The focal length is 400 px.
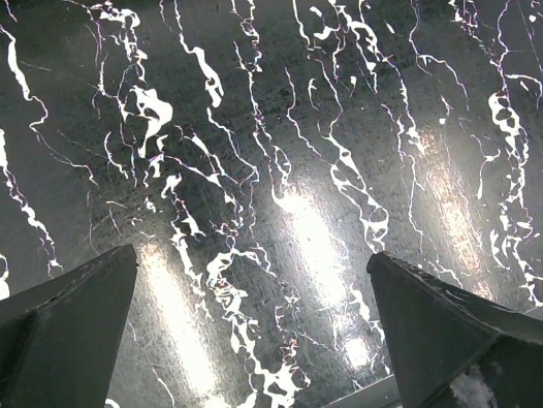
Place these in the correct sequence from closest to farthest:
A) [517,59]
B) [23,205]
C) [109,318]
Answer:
[109,318] < [23,205] < [517,59]

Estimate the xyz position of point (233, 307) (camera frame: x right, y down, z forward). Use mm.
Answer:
(-32, 87, 338)

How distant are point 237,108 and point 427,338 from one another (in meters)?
0.27

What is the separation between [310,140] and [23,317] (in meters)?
0.29

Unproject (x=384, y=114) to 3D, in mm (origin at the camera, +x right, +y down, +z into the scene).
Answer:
(100, -80, 361)

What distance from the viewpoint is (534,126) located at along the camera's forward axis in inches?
15.13

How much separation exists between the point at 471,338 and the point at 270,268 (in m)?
0.26

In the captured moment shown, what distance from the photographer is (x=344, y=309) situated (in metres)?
0.35

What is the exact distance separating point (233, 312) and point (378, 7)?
0.30 m

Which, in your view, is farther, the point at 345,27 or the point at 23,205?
the point at 345,27

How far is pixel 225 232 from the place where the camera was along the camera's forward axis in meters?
0.34

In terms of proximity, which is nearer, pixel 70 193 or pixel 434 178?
pixel 70 193

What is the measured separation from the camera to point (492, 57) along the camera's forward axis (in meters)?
0.38

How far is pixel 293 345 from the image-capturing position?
13.60 inches

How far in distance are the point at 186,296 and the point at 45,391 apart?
25.2cm

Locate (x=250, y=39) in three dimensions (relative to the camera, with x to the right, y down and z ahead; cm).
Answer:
(-1.8, -14.0, 34.4)

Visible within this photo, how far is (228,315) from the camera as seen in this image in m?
0.34

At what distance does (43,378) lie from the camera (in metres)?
0.08

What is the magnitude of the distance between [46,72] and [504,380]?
358 millimetres

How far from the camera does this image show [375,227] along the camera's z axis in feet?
1.18

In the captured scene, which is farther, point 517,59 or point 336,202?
point 517,59

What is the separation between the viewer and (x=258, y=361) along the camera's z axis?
0.34m

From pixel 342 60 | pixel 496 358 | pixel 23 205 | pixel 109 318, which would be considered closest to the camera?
pixel 496 358
